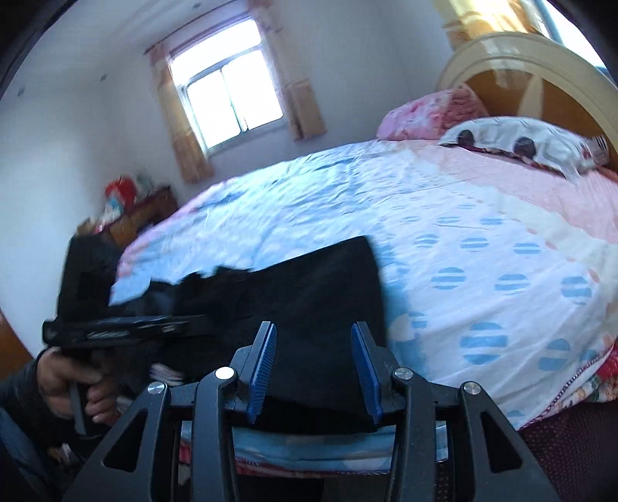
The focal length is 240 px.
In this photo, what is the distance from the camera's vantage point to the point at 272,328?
111mm

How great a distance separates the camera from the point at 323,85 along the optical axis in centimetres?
180.8

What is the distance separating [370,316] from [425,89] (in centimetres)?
208.7

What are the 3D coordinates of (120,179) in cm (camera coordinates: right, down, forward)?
(-217.1, -98.6, 193.2)

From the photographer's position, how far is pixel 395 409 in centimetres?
6.2

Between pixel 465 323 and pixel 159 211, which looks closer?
pixel 465 323

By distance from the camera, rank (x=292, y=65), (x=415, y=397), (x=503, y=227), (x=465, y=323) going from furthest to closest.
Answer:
(x=292, y=65) → (x=503, y=227) → (x=465, y=323) → (x=415, y=397)

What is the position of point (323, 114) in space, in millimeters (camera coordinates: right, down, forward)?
(125, -1461, 1970)

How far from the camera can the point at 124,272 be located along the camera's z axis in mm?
605

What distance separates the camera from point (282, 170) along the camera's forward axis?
3.858 feet

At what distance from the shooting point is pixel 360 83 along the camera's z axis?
1757 millimetres

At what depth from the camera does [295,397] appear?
134mm

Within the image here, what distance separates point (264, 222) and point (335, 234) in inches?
8.77

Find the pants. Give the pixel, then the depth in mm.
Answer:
(321, 286), 205 mm

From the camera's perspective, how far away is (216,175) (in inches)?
92.58

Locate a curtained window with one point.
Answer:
(228, 97)

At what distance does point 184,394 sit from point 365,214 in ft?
1.246

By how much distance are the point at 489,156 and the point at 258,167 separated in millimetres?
2209

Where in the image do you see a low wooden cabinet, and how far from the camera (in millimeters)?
(147,209), 2015 millimeters

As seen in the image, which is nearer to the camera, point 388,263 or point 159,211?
point 388,263
